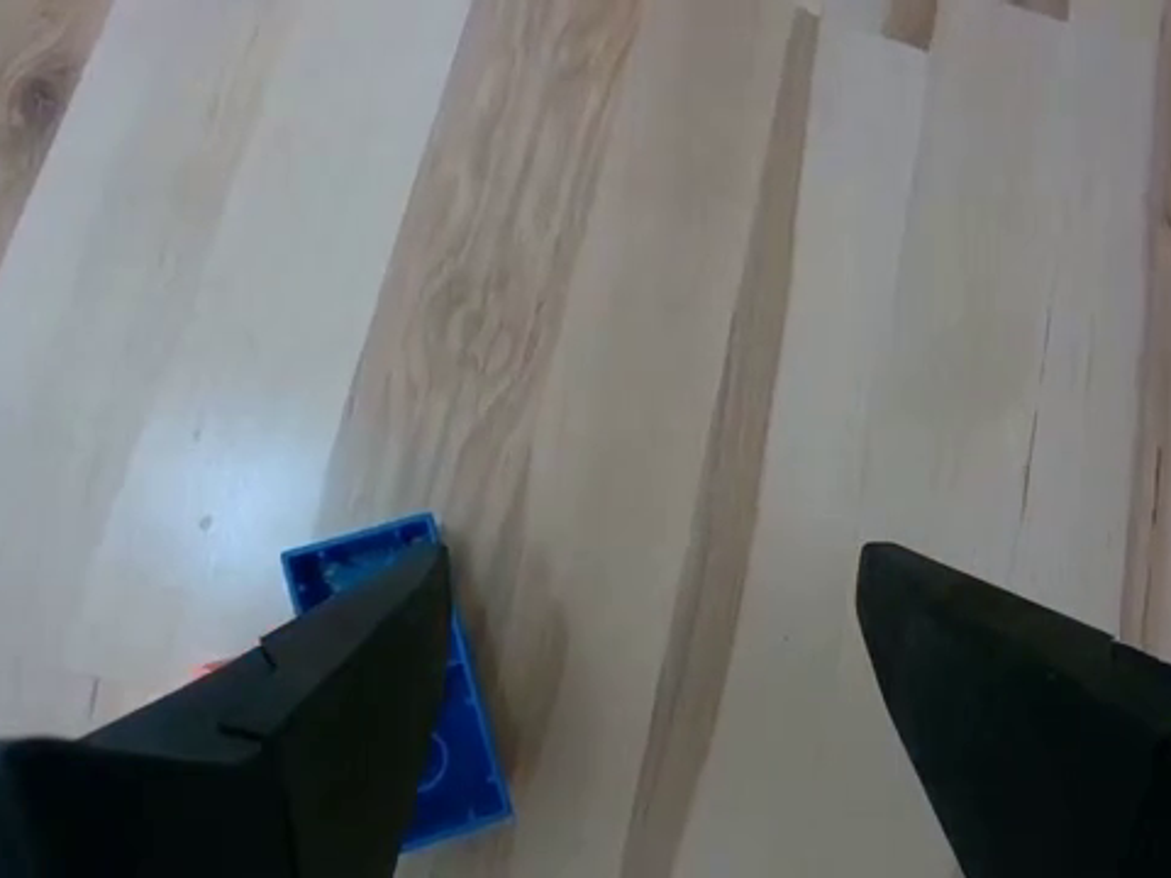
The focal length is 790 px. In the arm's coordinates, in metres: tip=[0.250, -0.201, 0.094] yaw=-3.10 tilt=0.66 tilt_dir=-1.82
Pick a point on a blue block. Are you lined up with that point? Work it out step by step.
Blue block: pixel (462, 793)
Where the gripper would land, going straight down: (549, 621)
Gap right in the picture ≈ -0.021 m
Gap up in the picture ≈ -0.036 m
Picture right, in the arm's axes = (cos(yaw), sin(yaw)) = (cos(-3.10), sin(-3.10)) = (-0.999, -0.042)
Picture up, in the arm's axes = (-sin(yaw), cos(yaw)) = (0.042, -0.999)
Move = gap right × picture right + gap up × picture up = -0.021 × (-0.999, -0.042) + (-0.036) × (0.042, -0.999) = (0.019, 0.037) m
Goal = tip + move = (0.250, -0.201) + (0.019, 0.037) = (0.269, -0.164) m
Length of the move = √(0.019² + 0.037²) = 0.042 m
Lined up (within 0.02 m)? 0.042 ≥ 0.02, so no
